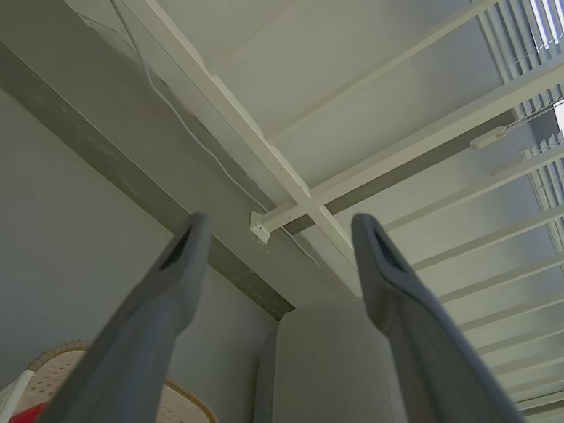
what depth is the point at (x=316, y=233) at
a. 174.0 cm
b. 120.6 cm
b. 120.6 cm
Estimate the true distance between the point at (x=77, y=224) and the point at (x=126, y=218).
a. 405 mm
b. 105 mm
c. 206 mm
b. 105 mm
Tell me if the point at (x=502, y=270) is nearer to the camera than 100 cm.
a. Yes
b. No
b. No
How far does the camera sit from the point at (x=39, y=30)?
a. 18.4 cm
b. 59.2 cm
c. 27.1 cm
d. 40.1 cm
b. 59.2 cm
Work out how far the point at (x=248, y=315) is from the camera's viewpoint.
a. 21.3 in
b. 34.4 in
b. 34.4 in
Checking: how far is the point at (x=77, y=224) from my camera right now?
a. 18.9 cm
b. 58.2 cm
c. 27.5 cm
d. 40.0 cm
b. 58.2 cm
